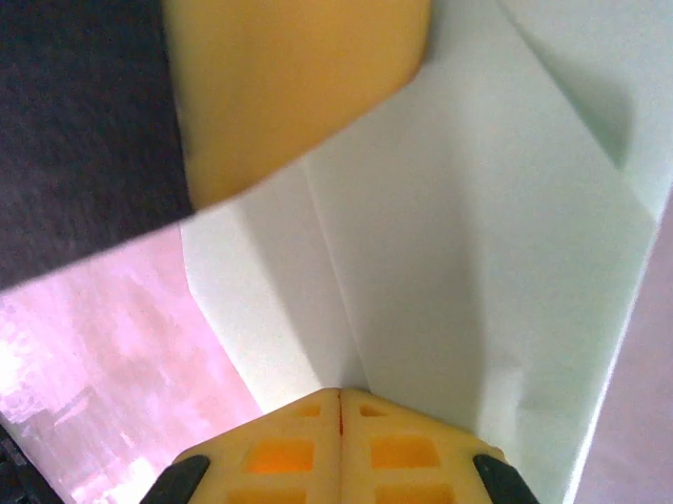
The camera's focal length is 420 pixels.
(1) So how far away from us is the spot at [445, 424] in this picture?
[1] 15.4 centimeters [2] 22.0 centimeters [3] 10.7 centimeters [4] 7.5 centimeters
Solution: [4] 7.5 centimeters
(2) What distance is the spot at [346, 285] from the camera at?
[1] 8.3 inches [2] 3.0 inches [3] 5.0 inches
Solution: [2] 3.0 inches
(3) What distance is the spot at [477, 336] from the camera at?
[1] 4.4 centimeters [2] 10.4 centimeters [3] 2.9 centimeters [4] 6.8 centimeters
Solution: [4] 6.8 centimeters
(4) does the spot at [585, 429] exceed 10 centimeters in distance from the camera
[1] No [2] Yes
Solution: [1] No
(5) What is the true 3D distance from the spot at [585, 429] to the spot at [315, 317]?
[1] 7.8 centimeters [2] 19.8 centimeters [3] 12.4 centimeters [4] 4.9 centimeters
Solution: [4] 4.9 centimeters
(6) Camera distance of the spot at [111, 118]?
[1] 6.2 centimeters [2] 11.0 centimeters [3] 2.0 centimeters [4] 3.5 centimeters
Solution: [4] 3.5 centimeters
